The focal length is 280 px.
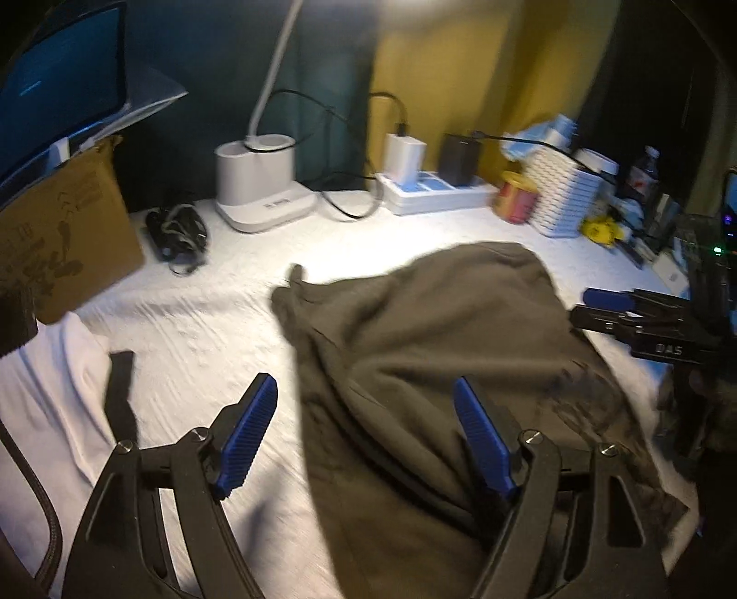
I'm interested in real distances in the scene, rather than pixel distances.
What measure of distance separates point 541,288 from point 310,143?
304 mm

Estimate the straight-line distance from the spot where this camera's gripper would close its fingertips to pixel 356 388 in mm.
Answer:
14

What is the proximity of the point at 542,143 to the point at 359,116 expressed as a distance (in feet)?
0.853

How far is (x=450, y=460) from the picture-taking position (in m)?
0.115

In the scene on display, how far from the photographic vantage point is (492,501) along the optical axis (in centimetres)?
10.3

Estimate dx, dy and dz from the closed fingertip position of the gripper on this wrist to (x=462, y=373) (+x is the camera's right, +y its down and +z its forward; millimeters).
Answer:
(58, 7, 30)

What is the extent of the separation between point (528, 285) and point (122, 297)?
0.364m

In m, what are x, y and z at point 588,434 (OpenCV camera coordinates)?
(0.168, 0.098, 0.147)

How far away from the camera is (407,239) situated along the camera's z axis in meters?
0.288

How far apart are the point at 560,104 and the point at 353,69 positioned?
0.297m

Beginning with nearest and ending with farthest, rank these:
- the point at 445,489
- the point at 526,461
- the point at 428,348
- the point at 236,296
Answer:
the point at 526,461, the point at 445,489, the point at 428,348, the point at 236,296

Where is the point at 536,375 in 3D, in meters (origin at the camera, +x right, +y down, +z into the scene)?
(0.116, 0.048, 0.162)

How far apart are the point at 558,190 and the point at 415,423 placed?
362 mm

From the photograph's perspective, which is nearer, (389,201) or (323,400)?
(323,400)

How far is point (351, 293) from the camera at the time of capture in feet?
0.607

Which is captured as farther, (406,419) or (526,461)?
(406,419)

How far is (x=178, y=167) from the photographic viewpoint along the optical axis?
0.248 meters

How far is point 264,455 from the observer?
13.3 centimetres

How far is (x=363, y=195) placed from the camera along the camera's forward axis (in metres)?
0.342

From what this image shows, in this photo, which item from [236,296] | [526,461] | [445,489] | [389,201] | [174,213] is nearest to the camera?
[526,461]

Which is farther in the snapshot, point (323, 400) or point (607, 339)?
point (607, 339)

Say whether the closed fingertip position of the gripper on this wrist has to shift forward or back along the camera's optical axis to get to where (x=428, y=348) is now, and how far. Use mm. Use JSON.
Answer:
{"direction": "forward", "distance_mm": 48}

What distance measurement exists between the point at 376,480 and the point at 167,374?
147 millimetres

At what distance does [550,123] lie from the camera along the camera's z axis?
0.911 ft

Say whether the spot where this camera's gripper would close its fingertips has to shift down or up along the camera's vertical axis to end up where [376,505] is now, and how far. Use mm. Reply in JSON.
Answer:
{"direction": "down", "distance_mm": 64}

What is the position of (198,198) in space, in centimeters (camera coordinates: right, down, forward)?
(-21.0, -13.3, 29.3)

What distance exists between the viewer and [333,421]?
0.143 meters
